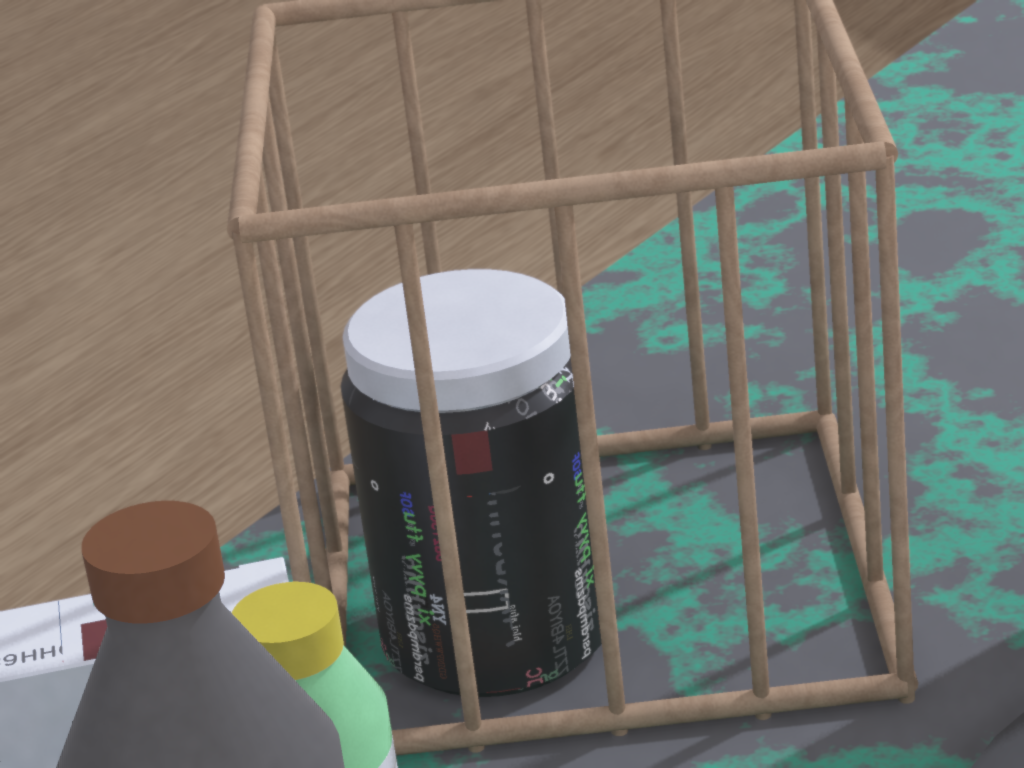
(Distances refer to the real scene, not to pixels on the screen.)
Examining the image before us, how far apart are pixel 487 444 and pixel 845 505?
176 mm

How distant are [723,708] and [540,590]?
0.071 m

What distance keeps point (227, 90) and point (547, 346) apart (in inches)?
120.37

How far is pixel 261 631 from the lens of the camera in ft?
2.349

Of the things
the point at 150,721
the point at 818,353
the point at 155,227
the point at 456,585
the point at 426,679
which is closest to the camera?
the point at 150,721

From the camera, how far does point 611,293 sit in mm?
1126

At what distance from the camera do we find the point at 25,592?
2673 millimetres

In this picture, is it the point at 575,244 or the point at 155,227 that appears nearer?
the point at 575,244

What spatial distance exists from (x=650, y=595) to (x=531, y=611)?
76 millimetres

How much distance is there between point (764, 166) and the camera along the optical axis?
2.470 feet

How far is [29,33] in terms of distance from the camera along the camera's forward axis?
4124 millimetres

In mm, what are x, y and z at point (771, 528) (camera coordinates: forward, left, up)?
(948, -94, -53)

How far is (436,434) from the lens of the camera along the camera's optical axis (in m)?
0.792

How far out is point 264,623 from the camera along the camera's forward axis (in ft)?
2.360

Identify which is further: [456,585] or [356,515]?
[356,515]

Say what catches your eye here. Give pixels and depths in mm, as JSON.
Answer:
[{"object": "jar", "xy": [489, 481], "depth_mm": 828}]

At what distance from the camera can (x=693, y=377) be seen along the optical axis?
0.987 meters

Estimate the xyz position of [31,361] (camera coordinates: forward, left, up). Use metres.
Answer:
(3.127, 0.576, 0.027)
